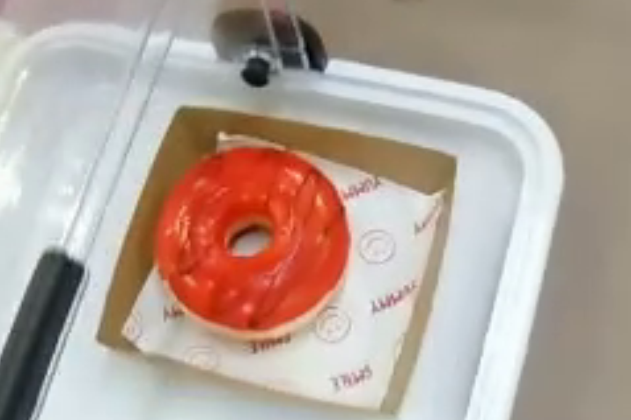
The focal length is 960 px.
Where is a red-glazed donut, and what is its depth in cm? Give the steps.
Location: (260, 294)
Edges: (184, 309), (321, 172)
Size in pixels = sqrt((321 - 184)^2 + (309 - 172)^2) = 194 px
Actual size ≈ 9.0 cm
Depth = focal length * actual size / size in pixels = 960 * 9.0 / 194 = 44.5 cm
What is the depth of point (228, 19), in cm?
43.9
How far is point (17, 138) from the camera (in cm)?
29.8
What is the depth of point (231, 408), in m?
0.448
